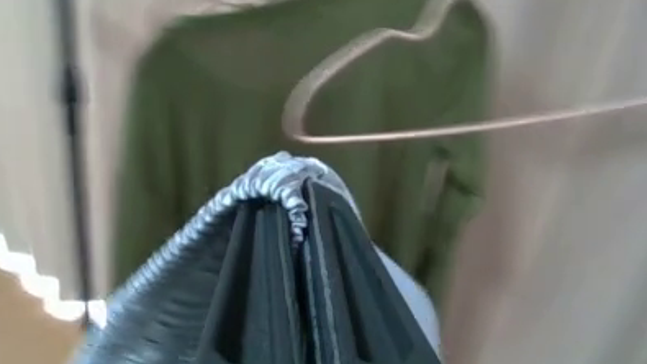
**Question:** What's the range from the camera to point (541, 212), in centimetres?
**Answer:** 70.2 centimetres

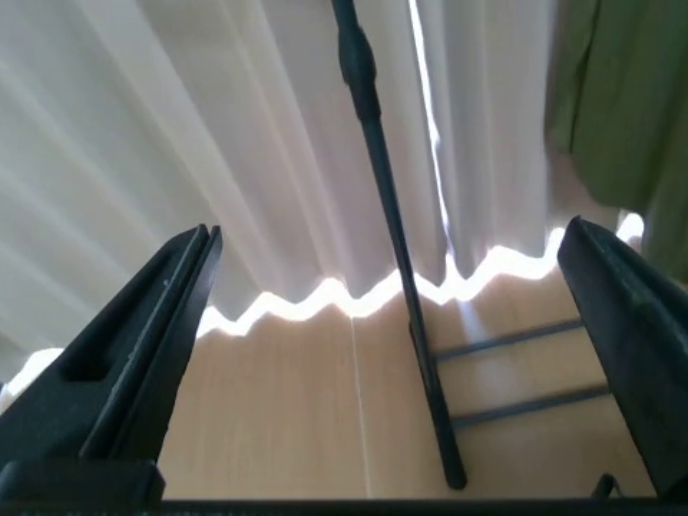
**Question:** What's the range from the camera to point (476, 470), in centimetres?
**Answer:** 87.7 centimetres

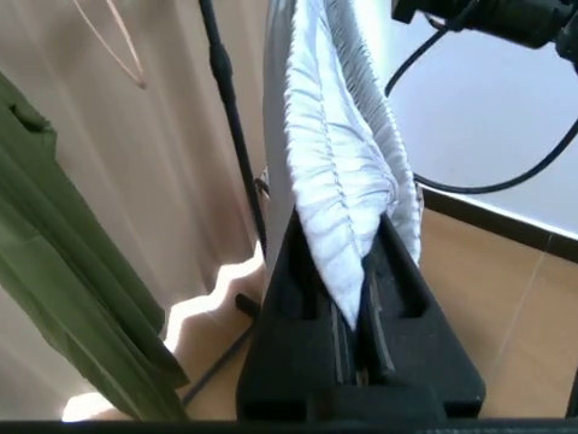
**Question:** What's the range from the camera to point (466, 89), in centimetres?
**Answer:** 116.4 centimetres

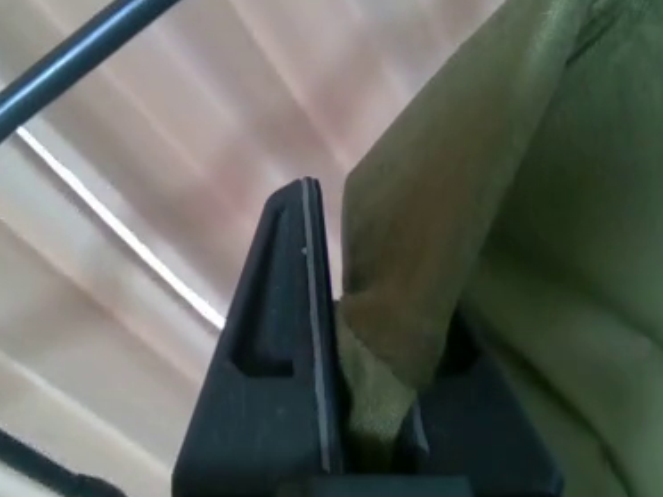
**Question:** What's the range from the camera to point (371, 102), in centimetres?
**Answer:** 64.1 centimetres

